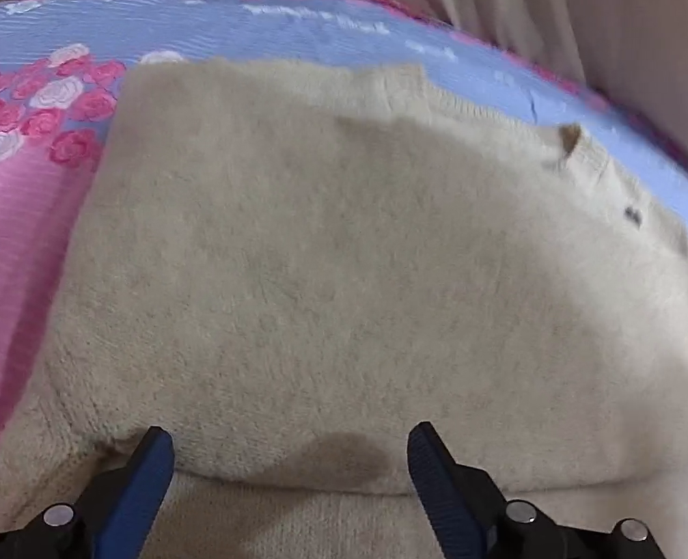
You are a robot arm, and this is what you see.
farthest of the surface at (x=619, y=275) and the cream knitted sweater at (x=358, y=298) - The surface at (x=619, y=275)
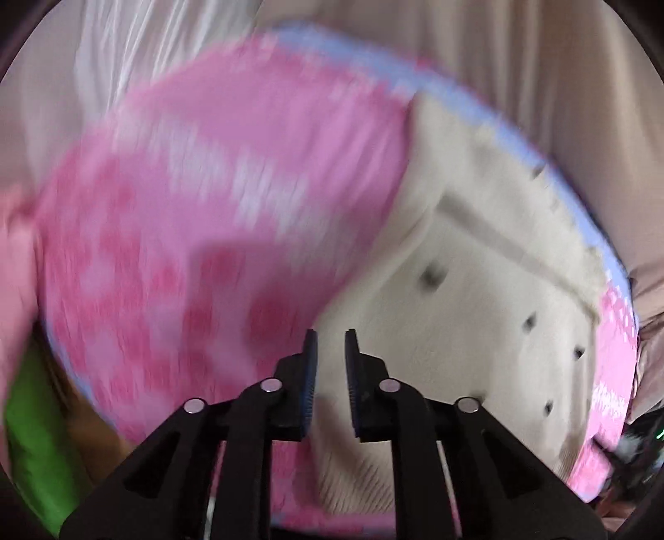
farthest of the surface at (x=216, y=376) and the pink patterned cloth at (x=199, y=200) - The pink patterned cloth at (x=199, y=200)
